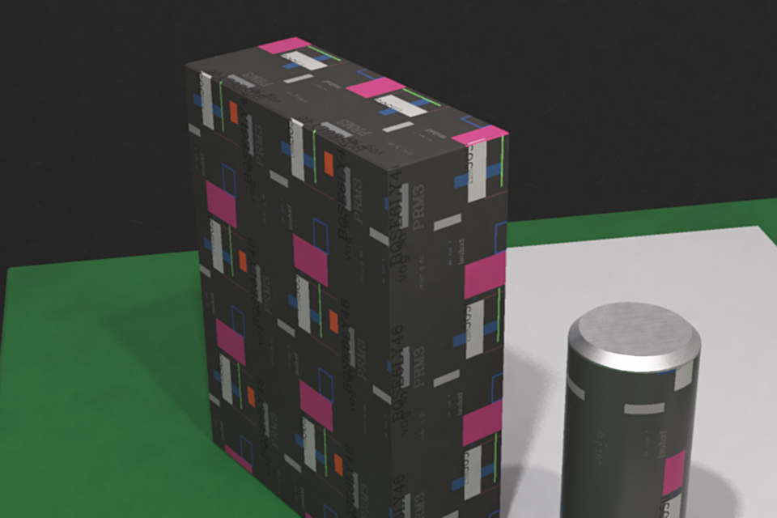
What's the range from the camera to the box @ (350,284)?
[A] 145 centimetres [B] 42 centimetres [C] 96 centimetres [D] 63 centimetres
=> D
Estimate the distance from the camera to pixel (575,313).
[A] 49 centimetres [B] 91 centimetres
=> B
Which has the larger distance to the camera, pixel (464,143) or pixel (651,69)?
[A] pixel (651,69) [B] pixel (464,143)
=> A
I'm trying to figure out if pixel (25,64) or pixel (363,361) is closer to the camera. Which?
[A] pixel (25,64) [B] pixel (363,361)
=> B
I want to know how far pixel (156,73) is from the camera.
[A] 343 centimetres [B] 749 centimetres
=> A
What depth does the camera see pixel (230,47) at?
[A] 1717 centimetres [B] 784 centimetres [C] 164 centimetres [D] 358 centimetres
=> D
